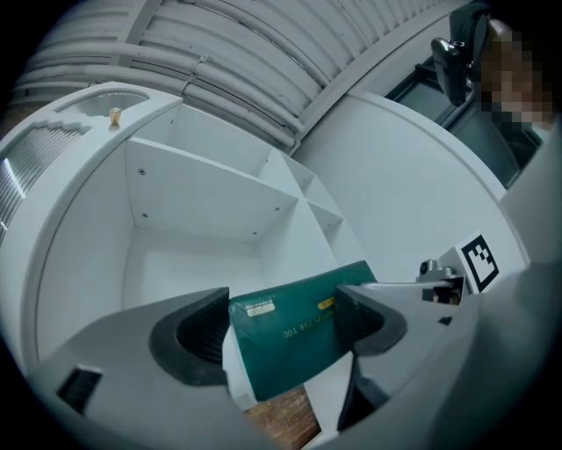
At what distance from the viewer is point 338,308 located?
75mm

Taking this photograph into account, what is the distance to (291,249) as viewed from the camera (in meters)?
0.36

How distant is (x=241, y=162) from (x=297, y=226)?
16.14 inches

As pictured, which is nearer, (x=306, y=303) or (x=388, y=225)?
(x=306, y=303)

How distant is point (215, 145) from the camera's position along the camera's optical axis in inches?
17.71

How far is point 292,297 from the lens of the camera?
75 mm

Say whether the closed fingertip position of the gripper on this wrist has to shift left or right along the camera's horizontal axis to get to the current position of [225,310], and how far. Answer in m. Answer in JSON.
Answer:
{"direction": "left", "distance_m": 0.043}

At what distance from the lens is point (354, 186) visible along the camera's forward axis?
34.95 inches

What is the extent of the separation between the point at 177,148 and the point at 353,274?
65.0 cm

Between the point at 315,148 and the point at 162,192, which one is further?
the point at 315,148

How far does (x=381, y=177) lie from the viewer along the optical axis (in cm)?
74.1

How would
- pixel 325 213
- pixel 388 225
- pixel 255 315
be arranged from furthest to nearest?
1. pixel 388 225
2. pixel 325 213
3. pixel 255 315

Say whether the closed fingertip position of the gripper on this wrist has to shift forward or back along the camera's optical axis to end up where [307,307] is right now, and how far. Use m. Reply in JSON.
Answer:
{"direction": "back", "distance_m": 0.035}

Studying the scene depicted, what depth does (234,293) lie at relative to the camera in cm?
34.1

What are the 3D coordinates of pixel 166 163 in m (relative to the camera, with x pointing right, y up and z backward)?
(-0.211, 0.113, -0.181)

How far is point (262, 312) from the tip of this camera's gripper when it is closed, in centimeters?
4.4

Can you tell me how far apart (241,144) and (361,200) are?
0.82m

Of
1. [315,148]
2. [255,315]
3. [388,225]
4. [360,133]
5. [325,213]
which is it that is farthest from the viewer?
[315,148]

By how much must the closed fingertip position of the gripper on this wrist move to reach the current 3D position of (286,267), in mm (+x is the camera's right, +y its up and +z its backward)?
(4, -66, -256)

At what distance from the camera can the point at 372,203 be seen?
2.533ft

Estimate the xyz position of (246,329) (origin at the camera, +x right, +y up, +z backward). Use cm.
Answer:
(-2.1, -6.0, -6.3)

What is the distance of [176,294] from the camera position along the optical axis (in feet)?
0.81

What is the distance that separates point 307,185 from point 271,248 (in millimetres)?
498

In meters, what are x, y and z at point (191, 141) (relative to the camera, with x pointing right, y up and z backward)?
(-0.348, 0.323, -0.400)

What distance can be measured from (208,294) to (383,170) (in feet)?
3.52

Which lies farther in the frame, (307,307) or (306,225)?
(306,225)

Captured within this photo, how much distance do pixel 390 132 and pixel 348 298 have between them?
1230mm
